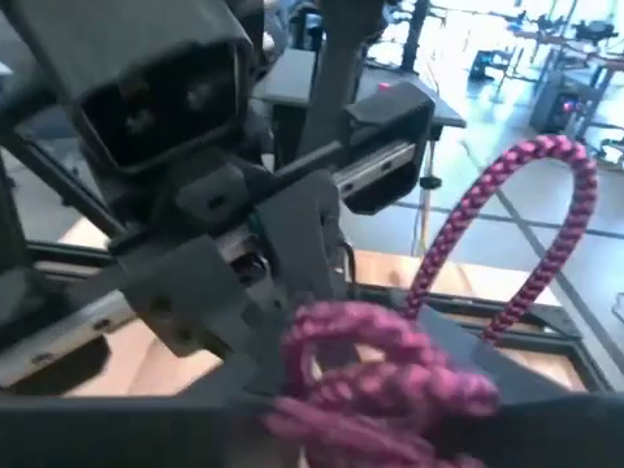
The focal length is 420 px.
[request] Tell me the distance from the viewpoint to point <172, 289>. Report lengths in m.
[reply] approximately 0.125 meters
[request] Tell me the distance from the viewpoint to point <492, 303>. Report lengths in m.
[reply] approximately 0.595 meters
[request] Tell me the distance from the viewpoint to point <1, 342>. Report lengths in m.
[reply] approximately 0.126 meters
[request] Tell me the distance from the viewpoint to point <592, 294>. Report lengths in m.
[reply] approximately 2.199 meters
